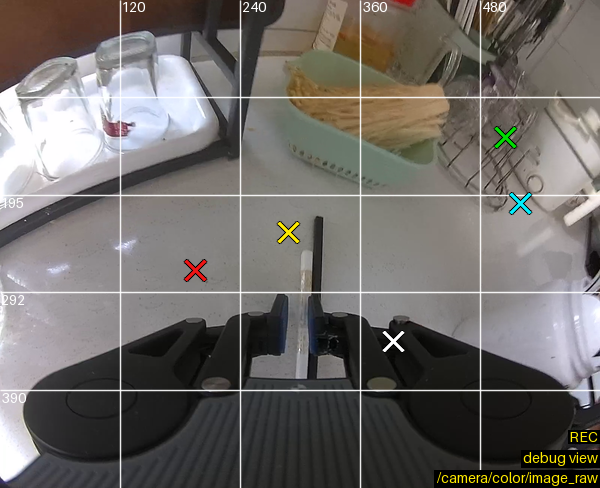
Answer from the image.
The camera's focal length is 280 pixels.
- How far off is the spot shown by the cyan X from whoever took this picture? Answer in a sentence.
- Along the camera's viewing axis, the spot shown by the cyan X is 35.2 cm out.
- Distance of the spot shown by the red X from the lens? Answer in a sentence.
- The depth of the spot shown by the red X is 17.0 cm.
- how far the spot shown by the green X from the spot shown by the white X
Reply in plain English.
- Straight-line distance, the spot shown by the green X to the spot shown by the white X: 40.9 cm.
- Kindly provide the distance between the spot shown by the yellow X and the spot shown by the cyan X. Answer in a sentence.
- In the real scene, the spot shown by the yellow X and the spot shown by the cyan X are separated by 40.1 cm, point to point.
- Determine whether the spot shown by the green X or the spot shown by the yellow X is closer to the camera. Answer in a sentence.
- Weighing the spot shown by the green X against the spot shown by the yellow X for camera distance, the nearer is the spot shown by the yellow X.
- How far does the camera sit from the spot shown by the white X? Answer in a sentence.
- The camera depth at the spot shown by the white X is 8.3 cm.
